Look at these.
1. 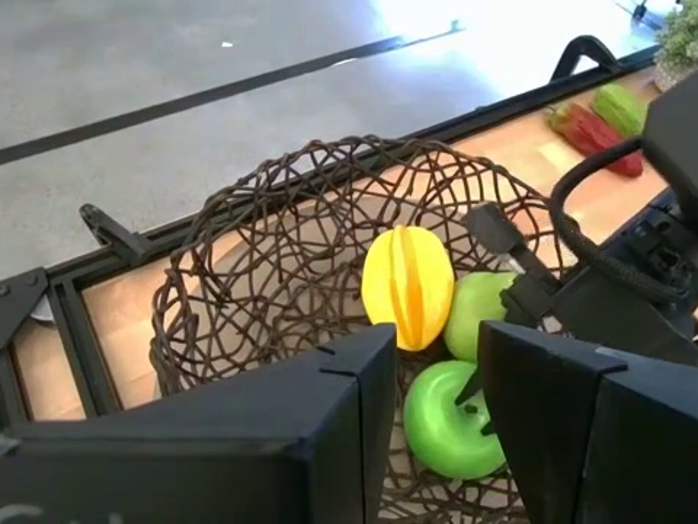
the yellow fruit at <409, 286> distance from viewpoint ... 0.37 metres
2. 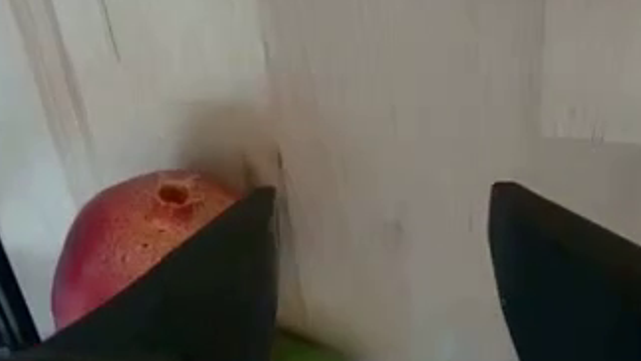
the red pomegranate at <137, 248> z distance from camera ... 0.22 metres
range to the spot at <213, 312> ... 0.07 metres
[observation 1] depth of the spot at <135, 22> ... 2.09 metres
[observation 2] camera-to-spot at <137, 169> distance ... 0.28 metres
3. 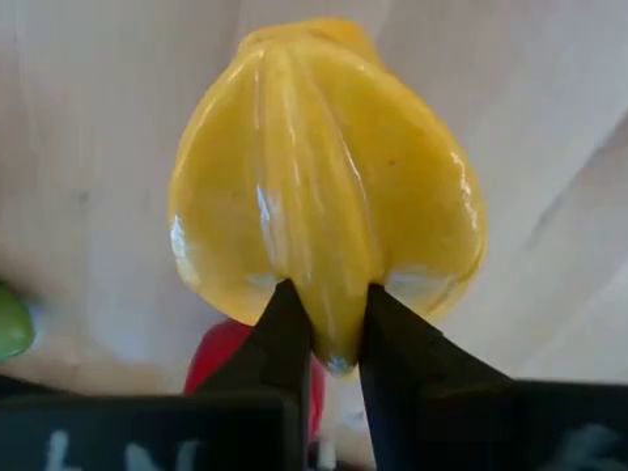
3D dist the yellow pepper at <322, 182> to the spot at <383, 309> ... 0.03 metres
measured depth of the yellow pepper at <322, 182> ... 0.09 metres
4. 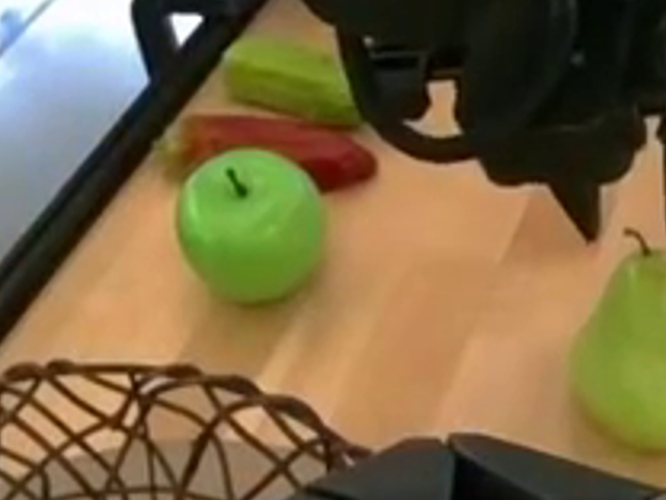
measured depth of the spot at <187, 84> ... 0.75 metres
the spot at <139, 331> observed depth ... 0.58 metres
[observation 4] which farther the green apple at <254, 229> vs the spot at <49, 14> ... The spot at <49, 14>
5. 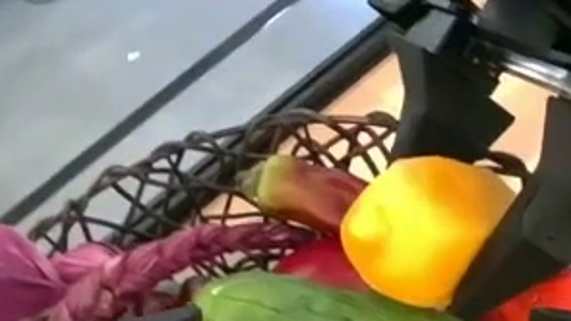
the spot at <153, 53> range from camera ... 1.96 metres
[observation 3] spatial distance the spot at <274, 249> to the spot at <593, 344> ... 0.20 metres
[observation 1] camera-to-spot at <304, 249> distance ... 0.44 metres
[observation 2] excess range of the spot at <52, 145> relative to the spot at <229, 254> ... 0.21 metres
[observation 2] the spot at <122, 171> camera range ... 0.28 metres
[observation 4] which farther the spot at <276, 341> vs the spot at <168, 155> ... The spot at <168, 155>
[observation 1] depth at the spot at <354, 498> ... 0.06 metres
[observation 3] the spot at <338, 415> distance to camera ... 0.26 metres
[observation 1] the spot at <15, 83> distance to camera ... 1.80 metres
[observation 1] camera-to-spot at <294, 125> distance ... 1.82 metres
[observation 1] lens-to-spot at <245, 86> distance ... 1.92 metres
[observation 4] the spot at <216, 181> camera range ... 0.58 metres
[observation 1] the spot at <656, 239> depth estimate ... 0.21 metres
